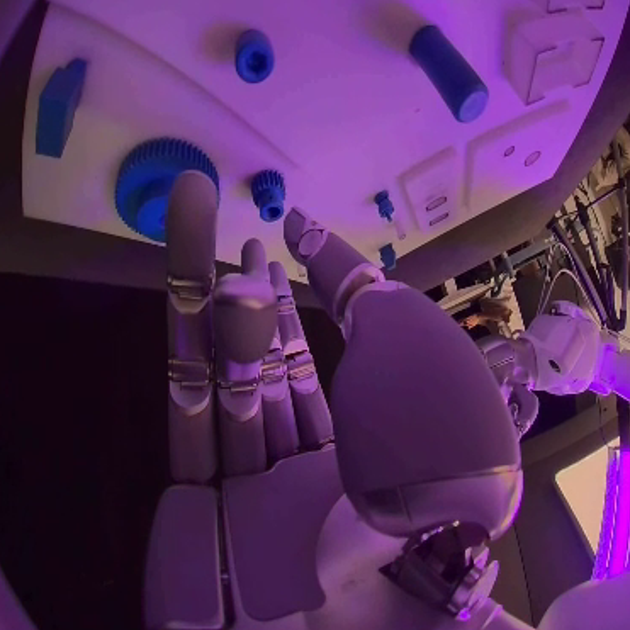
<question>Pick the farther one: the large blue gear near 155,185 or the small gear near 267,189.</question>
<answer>The small gear</answer>
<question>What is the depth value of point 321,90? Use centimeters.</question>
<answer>8.4 centimeters</answer>
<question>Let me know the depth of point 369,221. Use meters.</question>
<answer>0.216 meters</answer>
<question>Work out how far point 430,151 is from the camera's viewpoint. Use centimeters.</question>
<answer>14.4 centimeters</answer>
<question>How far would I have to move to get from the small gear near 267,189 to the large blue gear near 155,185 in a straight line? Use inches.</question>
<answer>2.5 inches</answer>
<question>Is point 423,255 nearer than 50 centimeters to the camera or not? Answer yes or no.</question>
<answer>Yes</answer>
